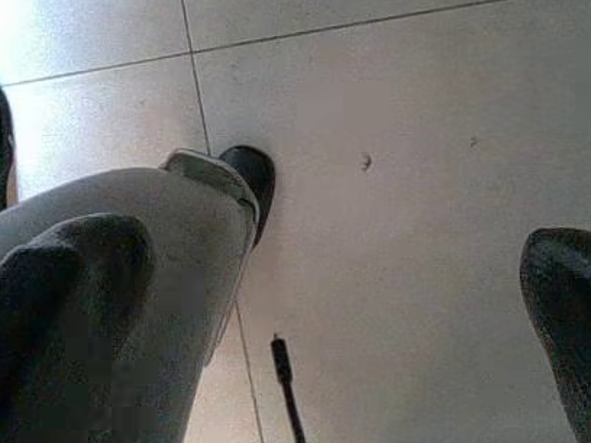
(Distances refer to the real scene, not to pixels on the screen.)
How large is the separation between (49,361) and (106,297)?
0.063 ft

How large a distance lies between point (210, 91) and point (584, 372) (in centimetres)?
53.0

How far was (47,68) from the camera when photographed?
576mm

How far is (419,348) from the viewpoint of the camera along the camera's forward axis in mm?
623

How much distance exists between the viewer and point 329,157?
0.588 meters

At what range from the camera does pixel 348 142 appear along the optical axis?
58.4 cm

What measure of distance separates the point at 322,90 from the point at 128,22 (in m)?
0.202

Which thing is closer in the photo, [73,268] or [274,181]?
[73,268]

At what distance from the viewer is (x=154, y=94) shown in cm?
57.8

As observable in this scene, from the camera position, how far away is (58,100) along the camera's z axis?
58.0 centimetres

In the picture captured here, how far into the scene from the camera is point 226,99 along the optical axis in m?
0.578

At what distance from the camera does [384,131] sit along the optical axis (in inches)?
22.88

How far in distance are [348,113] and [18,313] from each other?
53.0 centimetres

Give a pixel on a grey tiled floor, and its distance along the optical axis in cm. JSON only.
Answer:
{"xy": [442, 68], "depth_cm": 56.9}

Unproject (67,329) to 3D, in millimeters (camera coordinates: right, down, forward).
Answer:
(-28, 13, 74)

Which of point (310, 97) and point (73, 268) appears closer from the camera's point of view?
point (73, 268)

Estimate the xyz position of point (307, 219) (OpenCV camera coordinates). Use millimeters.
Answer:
(13, -3, 601)
